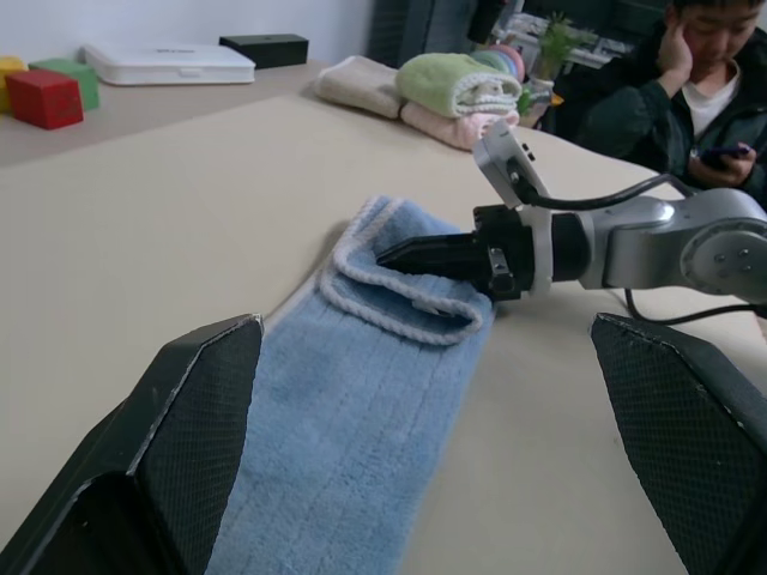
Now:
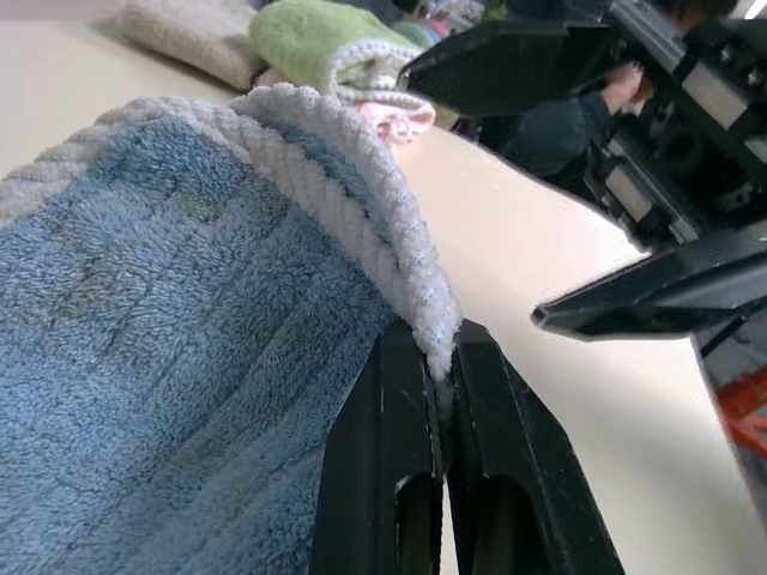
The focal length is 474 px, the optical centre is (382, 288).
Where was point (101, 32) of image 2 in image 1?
[305, 97]
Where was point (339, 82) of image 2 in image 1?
[457, 102]
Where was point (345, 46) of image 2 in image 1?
[460, 80]
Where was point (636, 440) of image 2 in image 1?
hidden
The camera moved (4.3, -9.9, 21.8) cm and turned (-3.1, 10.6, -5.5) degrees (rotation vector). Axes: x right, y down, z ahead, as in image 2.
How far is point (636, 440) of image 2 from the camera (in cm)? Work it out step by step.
Match in image 1: hidden, so can't triangulate
Depth ≈ 26.0 cm
